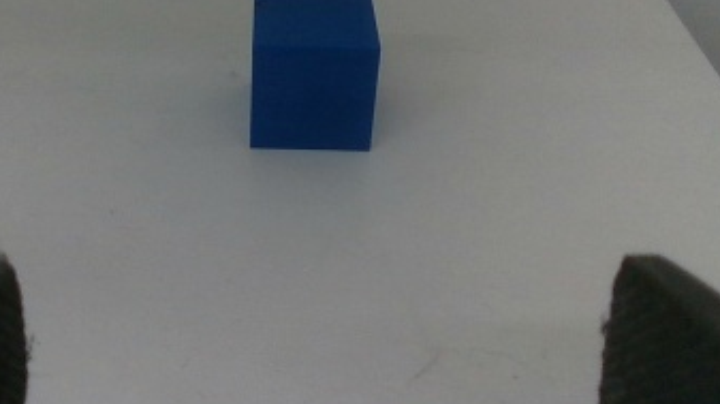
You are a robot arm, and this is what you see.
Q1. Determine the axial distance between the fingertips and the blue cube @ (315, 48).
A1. about 25.4 cm

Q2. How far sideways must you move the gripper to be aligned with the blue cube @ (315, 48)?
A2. right: 1.2 cm

